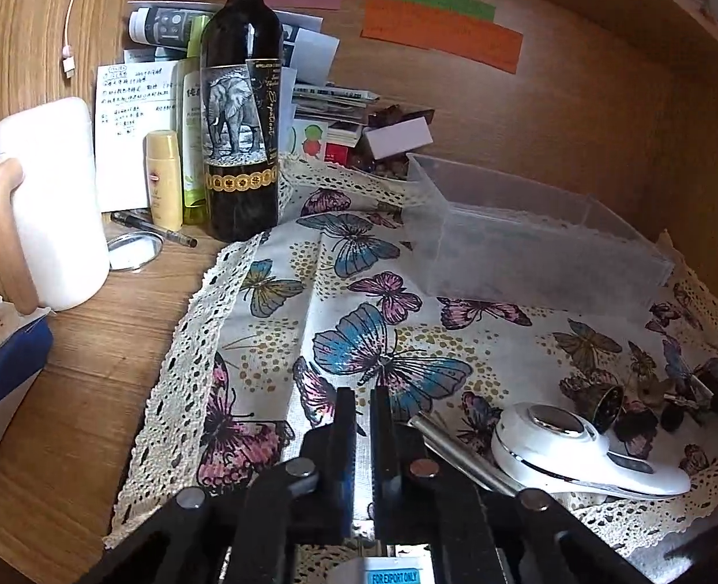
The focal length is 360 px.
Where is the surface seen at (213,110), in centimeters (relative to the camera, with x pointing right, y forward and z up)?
(-11.6, 23.9, 14.5)

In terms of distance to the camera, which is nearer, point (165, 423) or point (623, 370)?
point (165, 423)

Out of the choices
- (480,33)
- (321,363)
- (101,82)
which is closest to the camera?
(321,363)

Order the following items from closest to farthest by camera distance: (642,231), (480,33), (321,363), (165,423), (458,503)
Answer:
(458,503), (165,423), (321,363), (480,33), (642,231)

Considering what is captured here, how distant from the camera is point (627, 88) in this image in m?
0.358

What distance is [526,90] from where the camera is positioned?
391 millimetres

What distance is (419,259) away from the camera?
0.954 feet

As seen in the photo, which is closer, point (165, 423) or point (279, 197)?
point (165, 423)

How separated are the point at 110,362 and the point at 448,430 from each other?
0.206m

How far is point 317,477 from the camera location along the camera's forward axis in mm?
70

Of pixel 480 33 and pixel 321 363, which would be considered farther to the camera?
pixel 480 33

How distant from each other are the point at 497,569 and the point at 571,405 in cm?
19.2

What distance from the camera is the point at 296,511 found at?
0.062 m

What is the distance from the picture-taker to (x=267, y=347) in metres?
0.188

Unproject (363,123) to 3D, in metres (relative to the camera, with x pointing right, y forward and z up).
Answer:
(0.003, 0.333, 0.171)

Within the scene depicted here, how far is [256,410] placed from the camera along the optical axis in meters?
0.162

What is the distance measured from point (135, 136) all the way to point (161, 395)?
0.262 m

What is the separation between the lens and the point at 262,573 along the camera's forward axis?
0.135ft

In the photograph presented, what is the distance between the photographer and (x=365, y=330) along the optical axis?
0.223 metres

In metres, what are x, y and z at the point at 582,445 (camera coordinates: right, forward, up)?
(0.100, 0.124, -0.067)

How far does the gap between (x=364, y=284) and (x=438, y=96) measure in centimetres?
30.5

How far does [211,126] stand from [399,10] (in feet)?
0.944

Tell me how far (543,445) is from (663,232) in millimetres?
517
